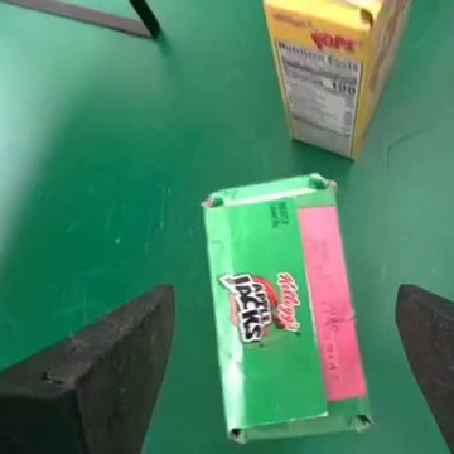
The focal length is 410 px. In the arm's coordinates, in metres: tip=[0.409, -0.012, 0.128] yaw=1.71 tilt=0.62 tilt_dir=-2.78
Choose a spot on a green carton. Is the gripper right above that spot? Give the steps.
Green carton: pixel (266, 283)
Spot straight below the gripper: (291, 306)
Error right in the picture ≈ -0.007 m
Error up in the picture ≈ 0.007 m
Picture right, in the arm's axes = (cos(yaw), sin(yaw)) = (cos(1.71), sin(1.71)) = (-0.139, 0.990)
Picture up, in the arm's axes = (-sin(yaw), cos(yaw)) = (-0.990, -0.139)
Move = error right * picture right + error up * picture up = -0.007 * (-0.139, 0.990) + 0.007 * (-0.990, -0.139) = (-0.006, -0.008) m
Target = tip + move = (0.409, -0.012) + (-0.006, -0.008) = (0.403, -0.020) m
Distance to move = sqrt((-0.006)^2 + (-0.008)^2) = 0.010 m
Lined up (within 0.02 m)? 0.010 < 0.02, so yes
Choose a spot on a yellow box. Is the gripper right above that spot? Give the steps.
Yellow box: pixel (334, 35)
Spot straight below the gripper: (291, 306)
Error right in the picture ≈ 0.018 m
Error up in the picture ≈ 0.095 m
Picture right, in the arm's axes = (cos(yaw), sin(yaw)) = (cos(1.71), sin(1.71)) = (-0.139, 0.990)
Picture up, in the arm's axes = (-sin(yaw), cos(yaw)) = (-0.990, -0.139)
Move = error right * picture right + error up * picture up = 0.018 * (-0.139, 0.990) + 0.095 * (-0.990, -0.139) = (-0.097, 0.005) m
Target = tip + move = (0.409, -0.012) + (-0.097, 0.005) = (0.312, -0.007) m
Distance to move = sqrt((-0.097)^2 + 0.005^2) = 0.097 m
Lined up (within 0.02 m)? 0.097 >= 0.02, so no
